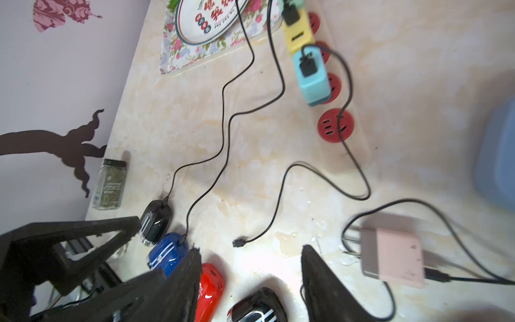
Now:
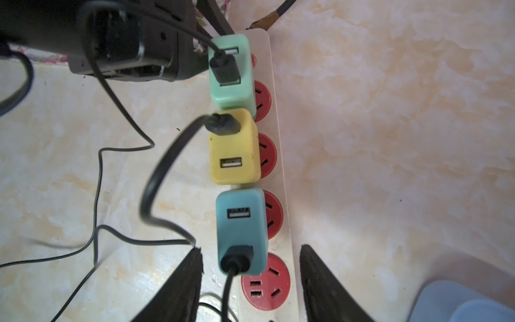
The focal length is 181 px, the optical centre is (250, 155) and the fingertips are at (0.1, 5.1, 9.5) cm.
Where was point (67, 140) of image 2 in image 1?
[201, 103]
